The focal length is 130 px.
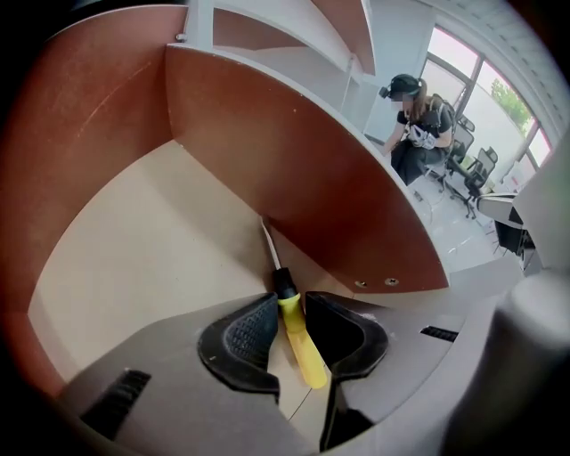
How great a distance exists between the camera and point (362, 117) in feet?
3.078
